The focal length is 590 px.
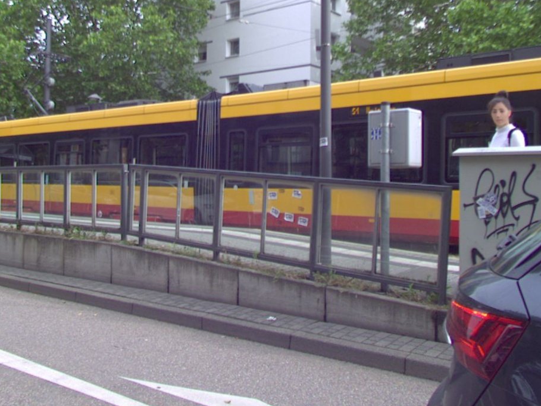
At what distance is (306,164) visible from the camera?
15209mm

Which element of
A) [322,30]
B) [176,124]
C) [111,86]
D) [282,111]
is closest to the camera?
[322,30]

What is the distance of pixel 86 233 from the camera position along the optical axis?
7.68 m

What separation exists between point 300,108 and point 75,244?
638cm

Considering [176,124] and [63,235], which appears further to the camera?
[176,124]

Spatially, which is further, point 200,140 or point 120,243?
point 200,140

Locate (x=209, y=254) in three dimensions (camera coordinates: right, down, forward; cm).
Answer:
(-69, 55, 658)

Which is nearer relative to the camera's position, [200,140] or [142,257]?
[142,257]

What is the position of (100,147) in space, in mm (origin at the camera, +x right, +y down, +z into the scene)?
(-5876, -1844, 20015)

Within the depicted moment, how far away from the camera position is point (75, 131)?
17.0 metres

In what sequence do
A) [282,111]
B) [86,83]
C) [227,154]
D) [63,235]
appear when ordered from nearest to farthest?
1. [63,235]
2. [282,111]
3. [227,154]
4. [86,83]

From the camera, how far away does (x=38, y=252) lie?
8.04 meters

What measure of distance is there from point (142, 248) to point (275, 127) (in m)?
6.51

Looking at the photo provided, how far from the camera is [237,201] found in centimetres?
1345

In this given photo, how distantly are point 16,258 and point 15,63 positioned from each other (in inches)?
1142

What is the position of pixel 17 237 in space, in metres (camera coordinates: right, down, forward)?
(-3.68, 0.50, 8.36)

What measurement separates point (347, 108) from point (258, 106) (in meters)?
2.15

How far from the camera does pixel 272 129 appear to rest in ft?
42.3

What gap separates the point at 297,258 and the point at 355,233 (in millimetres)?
5475

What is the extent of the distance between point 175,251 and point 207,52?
39.8 m

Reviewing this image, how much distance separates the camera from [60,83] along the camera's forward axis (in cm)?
3788

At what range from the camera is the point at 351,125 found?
11.8 m

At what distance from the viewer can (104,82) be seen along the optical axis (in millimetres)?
36258
